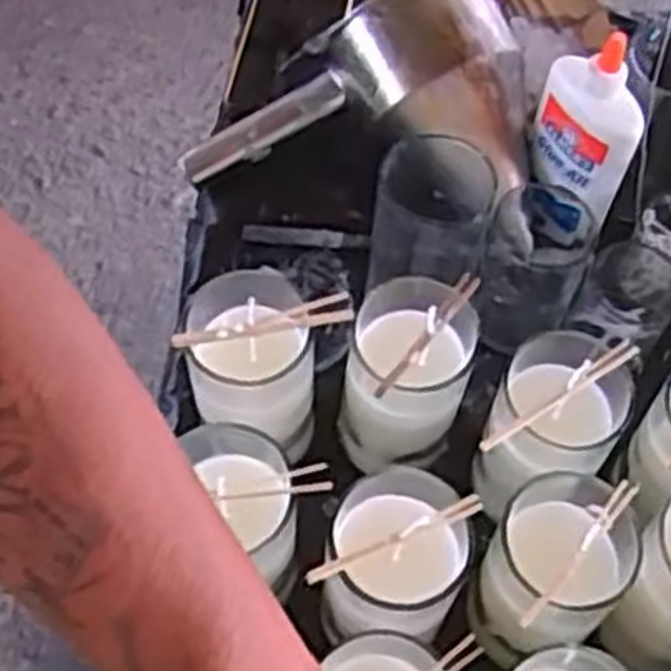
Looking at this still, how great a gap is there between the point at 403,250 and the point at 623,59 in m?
0.17

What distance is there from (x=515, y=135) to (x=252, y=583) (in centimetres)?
42.2

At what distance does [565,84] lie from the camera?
0.64m

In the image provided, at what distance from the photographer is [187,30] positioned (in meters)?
1.68

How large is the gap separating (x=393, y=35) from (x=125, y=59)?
3.467ft

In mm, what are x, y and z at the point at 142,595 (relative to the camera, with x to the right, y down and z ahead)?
(-60, 80, 338)

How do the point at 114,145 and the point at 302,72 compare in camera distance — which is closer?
the point at 302,72

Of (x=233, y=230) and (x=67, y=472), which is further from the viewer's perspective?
(x=233, y=230)

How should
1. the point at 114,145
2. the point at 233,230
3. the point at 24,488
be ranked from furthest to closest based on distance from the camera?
the point at 114,145 → the point at 233,230 → the point at 24,488

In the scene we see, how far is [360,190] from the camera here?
0.73 meters

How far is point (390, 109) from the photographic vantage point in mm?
698

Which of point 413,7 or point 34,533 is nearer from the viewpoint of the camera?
point 34,533

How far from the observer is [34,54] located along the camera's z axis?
1.66 m

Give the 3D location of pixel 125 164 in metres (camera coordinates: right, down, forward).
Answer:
(-0.308, -0.253, 1.563)

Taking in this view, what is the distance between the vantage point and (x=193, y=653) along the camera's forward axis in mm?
339

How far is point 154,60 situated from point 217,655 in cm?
143.1

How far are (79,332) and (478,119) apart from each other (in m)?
0.40

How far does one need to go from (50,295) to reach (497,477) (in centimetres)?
33.6

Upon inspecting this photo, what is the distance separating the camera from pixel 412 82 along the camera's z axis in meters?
0.68

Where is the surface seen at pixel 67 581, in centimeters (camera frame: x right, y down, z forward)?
(-8.3, 7.6, 33.8)

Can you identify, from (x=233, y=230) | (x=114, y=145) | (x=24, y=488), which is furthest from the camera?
(x=114, y=145)

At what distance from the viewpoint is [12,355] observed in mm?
327

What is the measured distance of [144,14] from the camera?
1.69 metres
